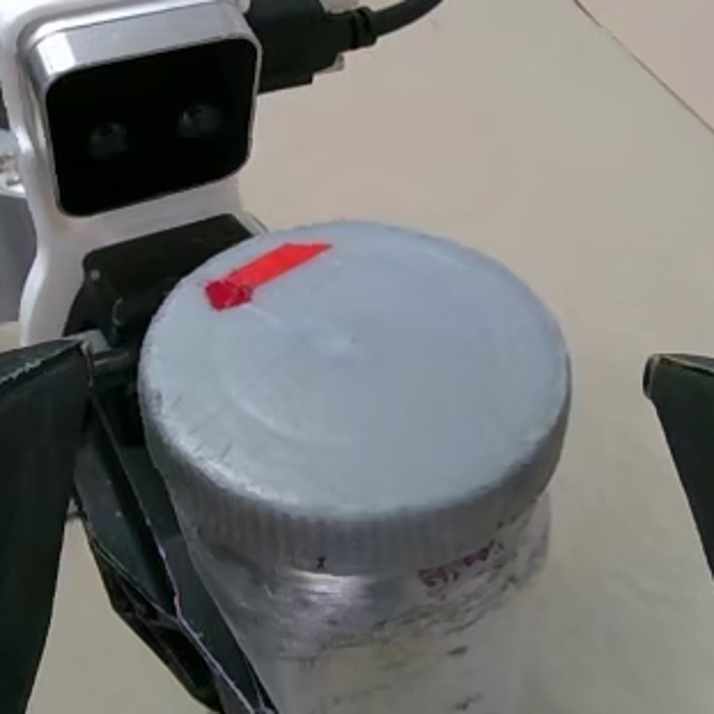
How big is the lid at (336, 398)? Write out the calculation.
Physical size ~ 4.9 cm
Edges: (141, 398), (565, 398)
Size in pixels = 565 - 141 = 424 px
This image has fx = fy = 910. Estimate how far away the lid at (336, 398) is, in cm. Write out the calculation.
Depth = focal length * physical size / size in pixels = 910 * 4.9 / 424 = 10.5 cm
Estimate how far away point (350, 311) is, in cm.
11.4
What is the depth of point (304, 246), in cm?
12.7
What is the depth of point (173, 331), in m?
0.113
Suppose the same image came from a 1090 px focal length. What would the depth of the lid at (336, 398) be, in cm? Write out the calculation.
Depth = focal length * physical size / size in pixels = 1090 * 4.9 / 424 = 12.6 cm
